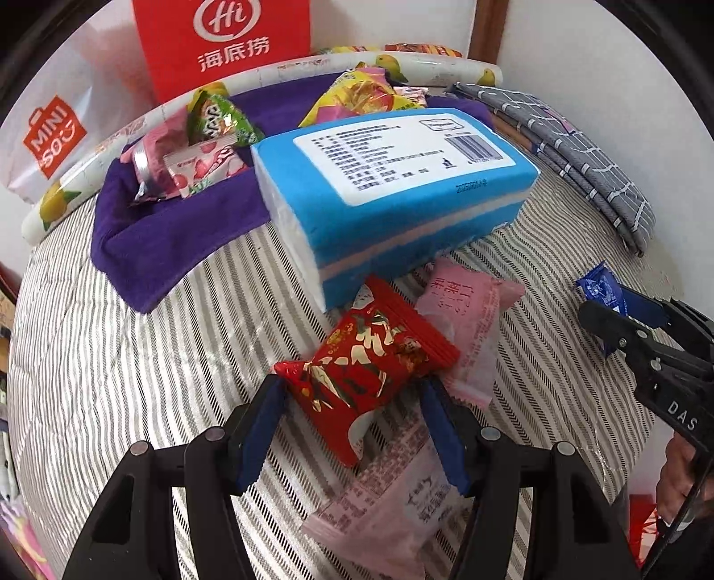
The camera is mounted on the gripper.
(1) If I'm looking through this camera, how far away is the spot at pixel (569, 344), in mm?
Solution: 134
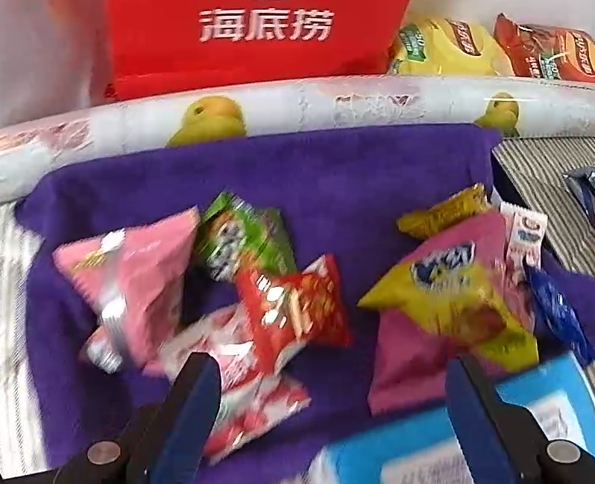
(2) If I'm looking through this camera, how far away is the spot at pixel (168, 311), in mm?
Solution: 227
